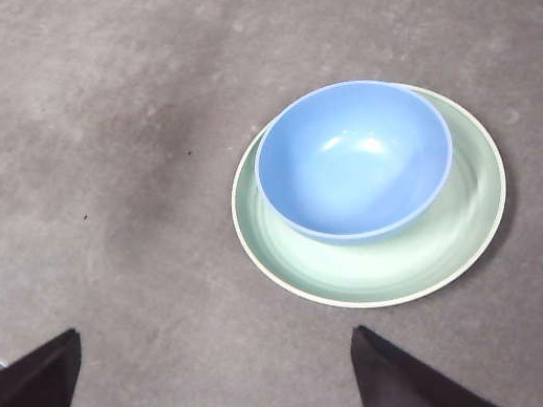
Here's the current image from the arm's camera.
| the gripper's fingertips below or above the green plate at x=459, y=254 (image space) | below |
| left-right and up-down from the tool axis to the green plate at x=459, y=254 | 167 mm to the right, then 62 mm down |
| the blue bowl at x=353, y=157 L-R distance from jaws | 117 mm to the right |
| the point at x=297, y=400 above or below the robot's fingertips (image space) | below |
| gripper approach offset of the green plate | 194 mm |
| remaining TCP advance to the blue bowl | 294 mm |
